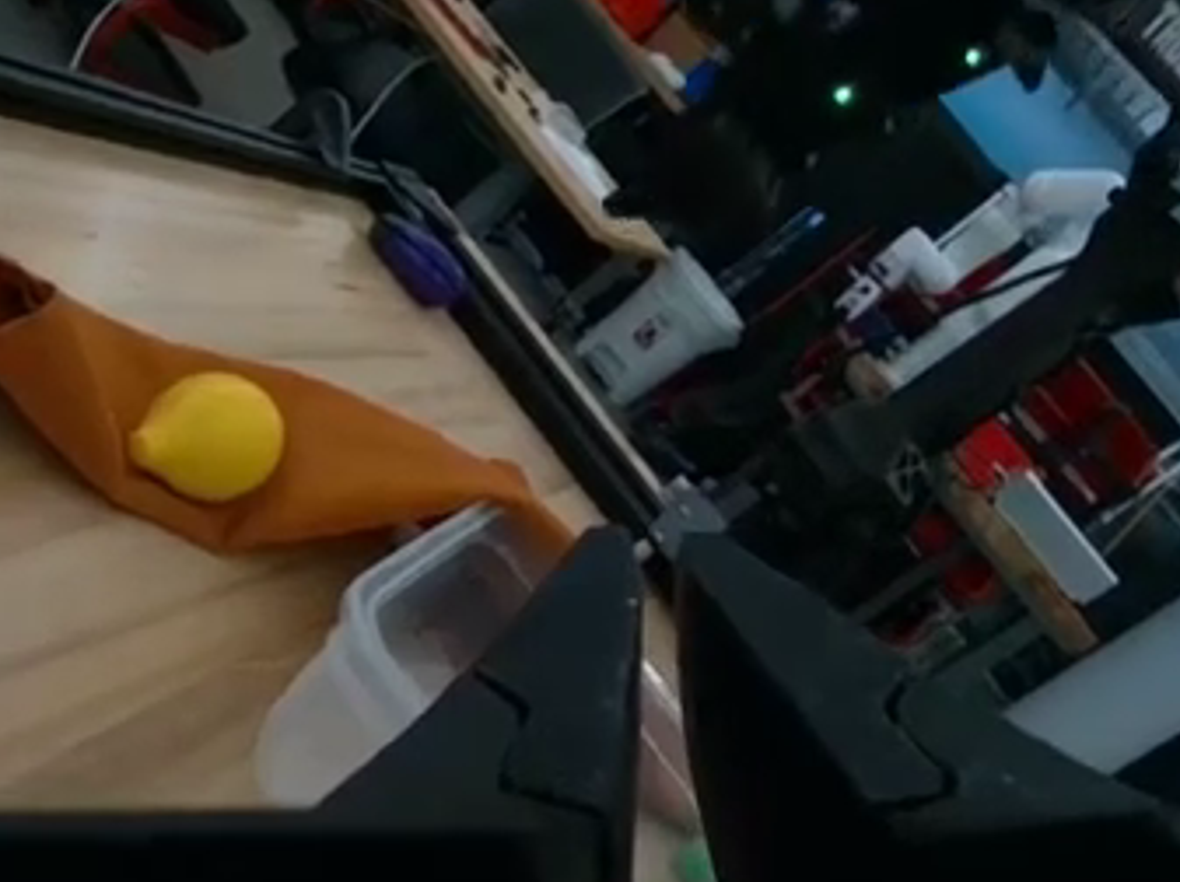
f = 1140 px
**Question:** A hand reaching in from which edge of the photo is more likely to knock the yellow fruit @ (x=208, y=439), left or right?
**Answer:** Left

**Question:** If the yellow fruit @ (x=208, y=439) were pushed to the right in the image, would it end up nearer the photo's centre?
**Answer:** Yes

